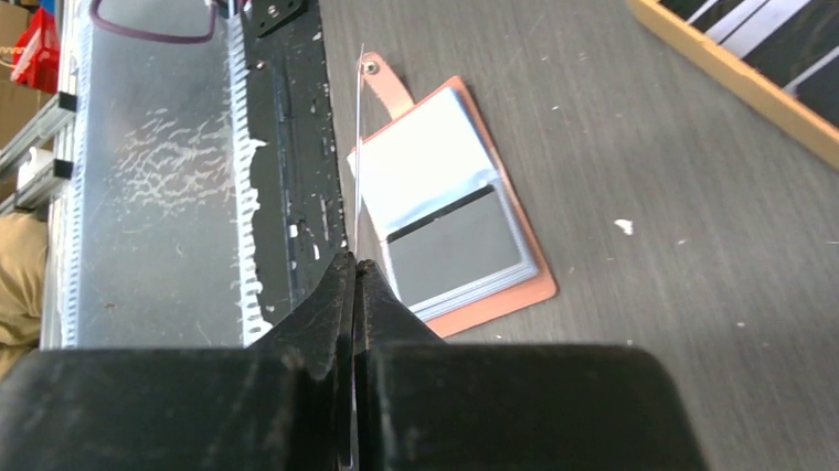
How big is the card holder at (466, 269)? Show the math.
Actual span ~ 20.7 cm
Edge pixels: (373, 53), (489, 319)
Span in pixels = sqrt((489 - 373)**2 + (319 - 53)**2) = 290 px
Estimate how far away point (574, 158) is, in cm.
27.9
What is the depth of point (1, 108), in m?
2.452
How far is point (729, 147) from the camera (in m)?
0.235
